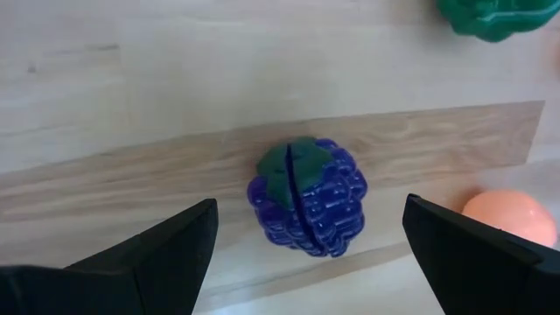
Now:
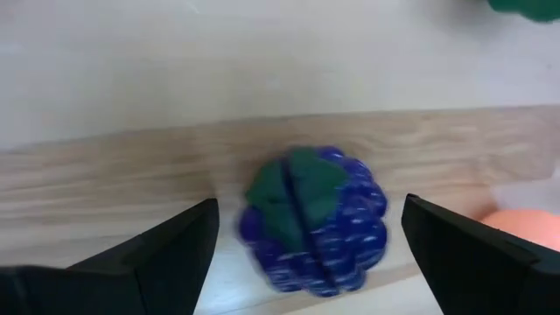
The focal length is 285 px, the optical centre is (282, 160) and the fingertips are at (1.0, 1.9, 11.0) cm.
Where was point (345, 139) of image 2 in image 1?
[349, 137]
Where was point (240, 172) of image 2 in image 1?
[250, 167]
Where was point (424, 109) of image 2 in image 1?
[410, 110]
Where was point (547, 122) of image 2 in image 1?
[514, 117]
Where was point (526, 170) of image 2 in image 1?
[502, 157]
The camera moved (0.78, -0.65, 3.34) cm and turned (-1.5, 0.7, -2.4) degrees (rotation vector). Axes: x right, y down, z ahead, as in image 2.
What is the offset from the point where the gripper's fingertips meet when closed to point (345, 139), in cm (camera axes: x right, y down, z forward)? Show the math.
Same point in image 1: (349, 137)
Lens distortion: small
Corrected for the turn = (349, 137) rotated by (1.5, -0.7, 2.4) degrees = (347, 132)
Shift in y = 132 - 139 = -7 px, too small to triangulate
Depth: about 12.0 cm
Right of the camera = (x - centre x) * depth / focal length = (345 - 282) * 12.0 / 285 = 2.7 cm
Down from the camera = (y - centre y) * depth / focal length = (139 - 160) * 12.0 / 285 = -0.9 cm
Offset = (right, down, depth) - fingertips = (2.7, -0.9, 12.0) - (1.0, 1.9, 11.0) = (1.7, -2.8, 1.0) cm
Between the fingers? no
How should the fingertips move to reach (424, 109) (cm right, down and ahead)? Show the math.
Same point in image 1: (410, 110)
Lens distortion: small
Corrected for the turn = (410, 110) rotated by (1.5, -0.7, 2.4) degrees = (409, 108)
Shift in x = 409 - 424 = -15 px
Pixels from centre = 409 - 282 = 127 px
Depth = (focal length * move right - pixels from centre * move ahead) / shift = (285 * 0.78 - 127 * 3.34) / (-15) = (222.3 - 424.18) / (-15) = -201.88 / (-15) = 13.5 cm
Right of the camera = (x - centre x) * depth / focal length = (424 - 282) * 13.5 / 285 = 6.7 cm
Down from the camera = (y - centre y) * depth / focal length = (109 - 160) * 13.5 / 285 = -2.4 cm
Offset = (right, down, depth) - fingertips = (6.7, -2.4, 13.5) - (1.0, 1.9, 11.0) = (5.7, -4.3, 2.5) cm
Between the fingers? no
